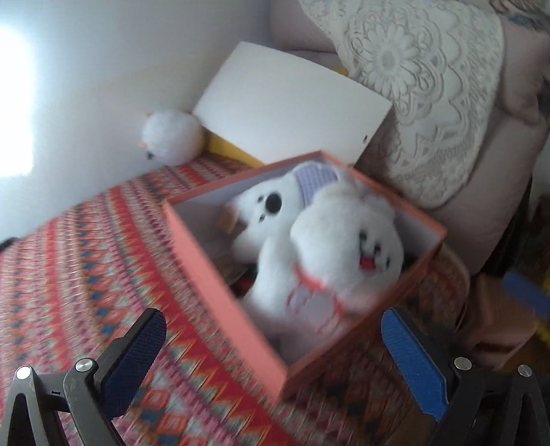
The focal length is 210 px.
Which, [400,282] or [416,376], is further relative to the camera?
[400,282]

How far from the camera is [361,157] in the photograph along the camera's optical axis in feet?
2.039

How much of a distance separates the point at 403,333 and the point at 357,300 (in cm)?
22.1

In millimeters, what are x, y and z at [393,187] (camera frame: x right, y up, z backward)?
(354, 107, -571)

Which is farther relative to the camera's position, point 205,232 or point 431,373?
point 205,232

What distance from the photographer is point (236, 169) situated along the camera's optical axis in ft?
2.338

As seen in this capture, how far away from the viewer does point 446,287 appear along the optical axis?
38.2 centimetres

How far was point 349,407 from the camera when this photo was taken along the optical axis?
0.761 feet

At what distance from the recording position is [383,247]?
0.303 meters

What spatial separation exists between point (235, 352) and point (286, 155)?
568mm

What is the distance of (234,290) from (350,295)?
21.6cm

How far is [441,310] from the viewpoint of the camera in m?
0.339

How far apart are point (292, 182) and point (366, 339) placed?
318 mm

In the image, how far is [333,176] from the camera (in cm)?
37.5

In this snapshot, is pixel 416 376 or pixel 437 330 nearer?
pixel 416 376

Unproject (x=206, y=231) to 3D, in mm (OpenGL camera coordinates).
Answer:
(-141, -17, -432)

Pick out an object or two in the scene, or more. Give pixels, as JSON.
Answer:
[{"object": "lace-covered pink cushion", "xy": [432, 103]}, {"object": "patterned cloth", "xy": [85, 276]}, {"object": "small round white plush", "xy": [172, 137]}, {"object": "white box lid", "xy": [290, 103]}]

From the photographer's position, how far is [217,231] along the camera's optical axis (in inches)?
17.71
